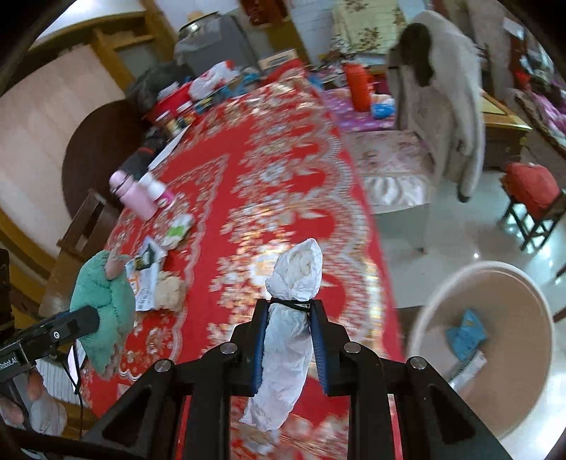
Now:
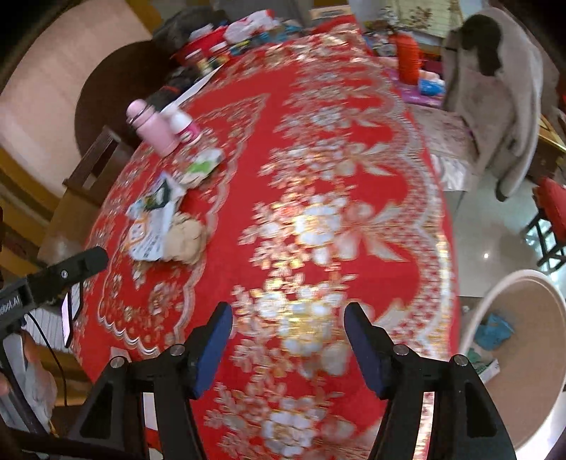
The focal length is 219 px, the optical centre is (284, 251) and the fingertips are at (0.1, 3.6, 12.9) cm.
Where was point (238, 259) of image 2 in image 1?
[209, 303]
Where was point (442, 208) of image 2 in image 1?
[368, 234]
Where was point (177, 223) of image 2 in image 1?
[161, 279]
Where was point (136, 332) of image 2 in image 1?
[138, 370]
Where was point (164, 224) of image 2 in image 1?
[152, 281]
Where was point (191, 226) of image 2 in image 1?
[173, 281]
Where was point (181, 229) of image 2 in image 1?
[165, 284]
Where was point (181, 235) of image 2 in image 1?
[166, 289]
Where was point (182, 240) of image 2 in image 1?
[166, 292]
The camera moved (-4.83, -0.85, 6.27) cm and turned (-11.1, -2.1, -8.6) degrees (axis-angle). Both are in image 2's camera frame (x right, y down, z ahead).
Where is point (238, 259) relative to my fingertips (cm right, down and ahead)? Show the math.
In image 1: (209, 303)
Lens distortion: too large to triangulate
Estimated depth: about 23.7 cm
Right of the camera = (x - centre x) * depth / focal length = (238 - 284) * 23.7 / 219 = -5.0 cm
Down from the camera = (y - centre y) * depth / focal length = (259 - 251) * 23.7 / 219 = 0.9 cm
From the fingertips = (right, down, depth) - fingertips = (-5.0, 0.9, 23.7) - (0.1, 3.6, 12.9) = (-5.1, -2.7, 10.8) cm
Would the fingertips close on that exact spot? no
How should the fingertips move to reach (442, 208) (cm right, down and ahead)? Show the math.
In image 1: (368, 234)
Lens distortion: too large to triangulate
Estimated depth: about 18.7 cm
Right of the camera: about 16.9 cm
Down from the camera: about -4.6 cm
From the fingertips = (right, down, depth) - fingertips = (16.9, -4.6, 18.7) - (0.1, 3.6, 12.9) = (16.8, -8.2, 5.8) cm
Would the fingertips close on that exact spot? no
